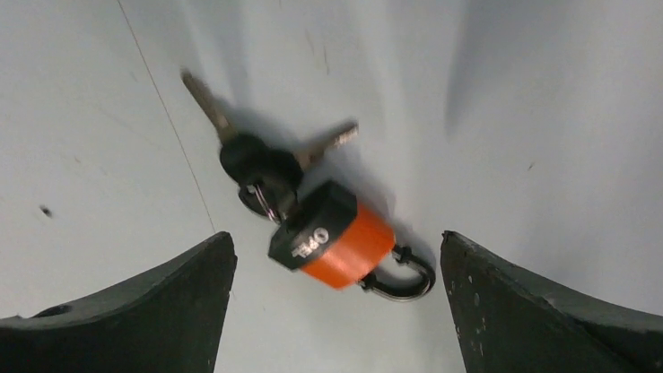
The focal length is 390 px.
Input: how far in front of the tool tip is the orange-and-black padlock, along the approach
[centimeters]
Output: 0.8cm
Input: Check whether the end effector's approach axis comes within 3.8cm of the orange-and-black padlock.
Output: yes
